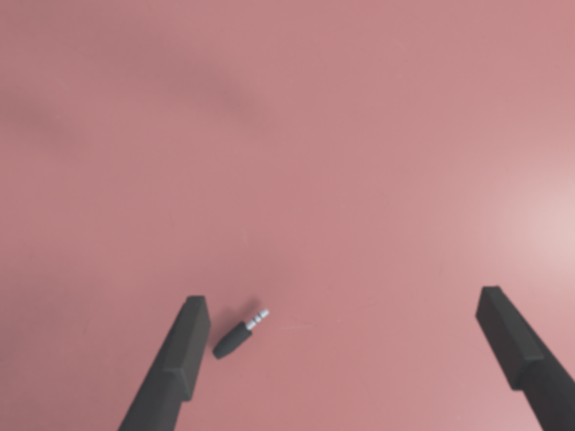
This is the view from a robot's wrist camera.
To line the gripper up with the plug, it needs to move 49 mm to the left.
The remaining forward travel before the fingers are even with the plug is 38 mm.
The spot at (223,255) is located 95 mm from the end effector's fingertips.
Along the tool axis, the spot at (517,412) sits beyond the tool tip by 26 mm.
